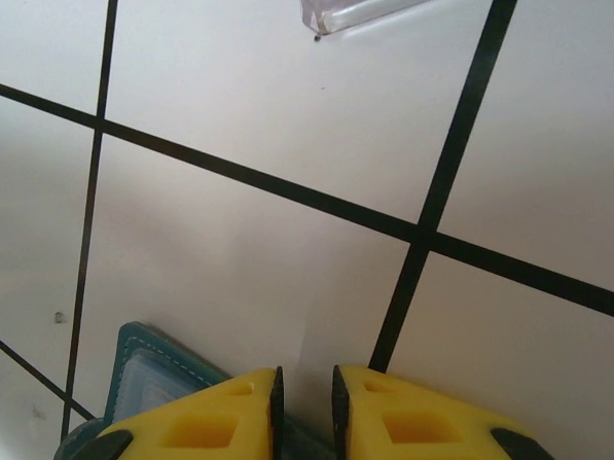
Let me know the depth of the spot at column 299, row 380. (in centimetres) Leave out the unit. 9.8
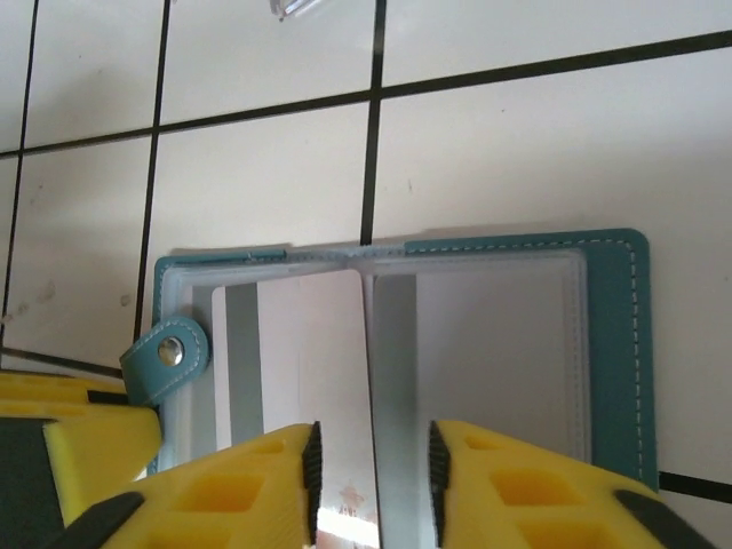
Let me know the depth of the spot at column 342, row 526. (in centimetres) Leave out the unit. 12.5
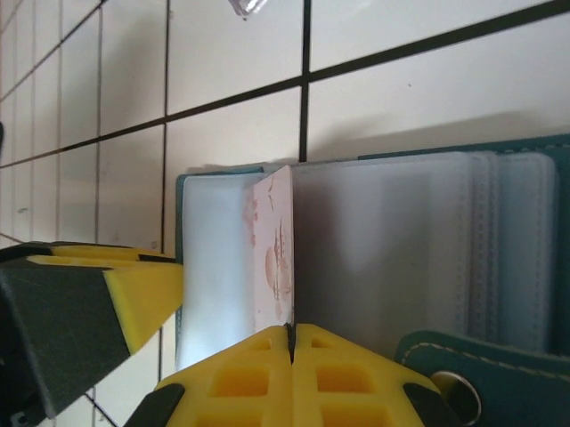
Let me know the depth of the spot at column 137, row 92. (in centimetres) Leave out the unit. 21.6
